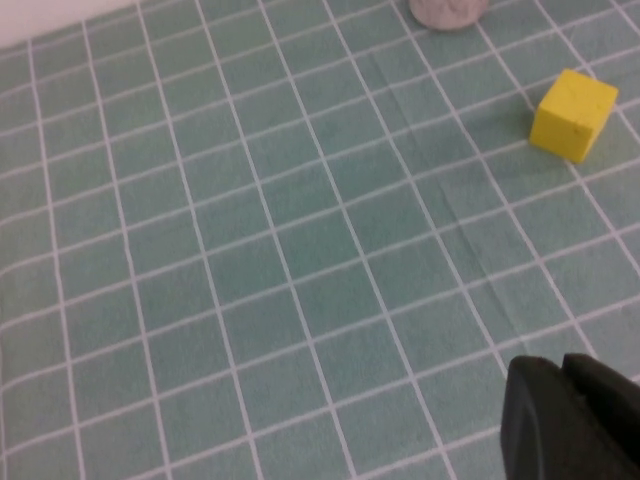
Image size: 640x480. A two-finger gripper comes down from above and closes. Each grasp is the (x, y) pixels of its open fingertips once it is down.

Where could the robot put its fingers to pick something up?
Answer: [[527, 111], [613, 145]]

